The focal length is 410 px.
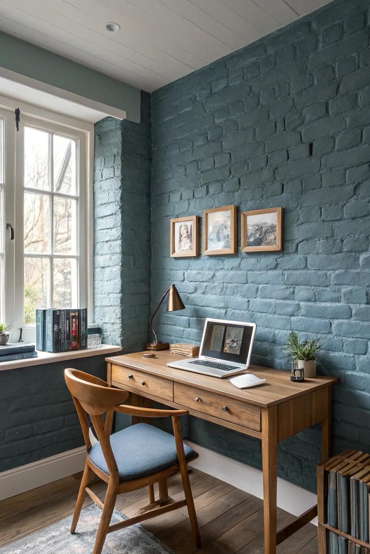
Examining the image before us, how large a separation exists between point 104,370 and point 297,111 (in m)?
1.97

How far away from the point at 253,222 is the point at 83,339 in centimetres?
132

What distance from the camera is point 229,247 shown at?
97.5 inches

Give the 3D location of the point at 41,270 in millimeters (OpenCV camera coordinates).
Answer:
(-976, -45, 2725)

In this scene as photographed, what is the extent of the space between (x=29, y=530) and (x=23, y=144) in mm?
2254

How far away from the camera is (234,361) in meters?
2.22

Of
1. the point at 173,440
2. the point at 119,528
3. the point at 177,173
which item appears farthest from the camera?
the point at 177,173

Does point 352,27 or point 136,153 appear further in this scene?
point 136,153

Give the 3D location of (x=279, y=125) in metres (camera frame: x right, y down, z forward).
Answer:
(0.51, -0.83, 2.27)

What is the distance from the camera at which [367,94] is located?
76.4 inches

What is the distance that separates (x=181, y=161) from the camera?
2807 millimetres

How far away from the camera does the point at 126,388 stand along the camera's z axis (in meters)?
2.38

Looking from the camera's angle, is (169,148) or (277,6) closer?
(277,6)

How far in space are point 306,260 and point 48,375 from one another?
165cm

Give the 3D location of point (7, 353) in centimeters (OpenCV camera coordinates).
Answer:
(-100, 43, 224)

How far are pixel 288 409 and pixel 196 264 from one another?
120 cm

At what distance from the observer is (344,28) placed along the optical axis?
202 cm

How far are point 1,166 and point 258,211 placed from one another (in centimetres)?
162

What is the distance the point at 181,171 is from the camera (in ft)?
9.20

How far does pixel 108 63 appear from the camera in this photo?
2624mm

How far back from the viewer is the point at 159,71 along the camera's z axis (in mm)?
2731

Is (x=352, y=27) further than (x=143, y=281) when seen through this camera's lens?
No

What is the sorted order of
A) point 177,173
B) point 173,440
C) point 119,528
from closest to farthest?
point 119,528
point 173,440
point 177,173
